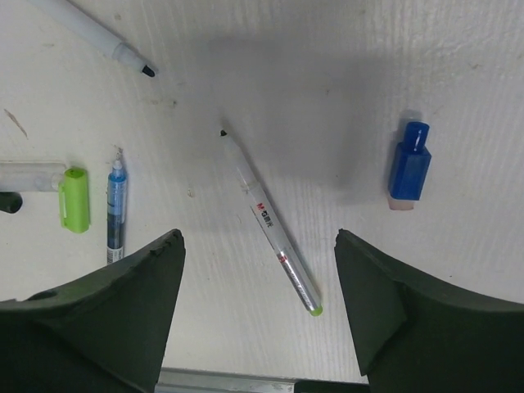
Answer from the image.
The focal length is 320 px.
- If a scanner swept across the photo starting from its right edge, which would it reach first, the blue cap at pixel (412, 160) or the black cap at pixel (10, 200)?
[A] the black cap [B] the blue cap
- [B] the blue cap
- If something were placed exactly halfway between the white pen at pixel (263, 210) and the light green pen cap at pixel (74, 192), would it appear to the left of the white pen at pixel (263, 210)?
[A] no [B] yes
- [B] yes
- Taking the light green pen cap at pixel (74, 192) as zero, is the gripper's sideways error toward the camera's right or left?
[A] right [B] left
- [A] right
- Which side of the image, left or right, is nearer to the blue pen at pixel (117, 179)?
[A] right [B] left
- [B] left
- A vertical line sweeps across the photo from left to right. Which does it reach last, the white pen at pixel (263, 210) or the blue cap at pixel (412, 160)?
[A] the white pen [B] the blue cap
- [B] the blue cap
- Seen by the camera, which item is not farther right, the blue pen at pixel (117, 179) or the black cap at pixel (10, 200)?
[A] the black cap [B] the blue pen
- [A] the black cap
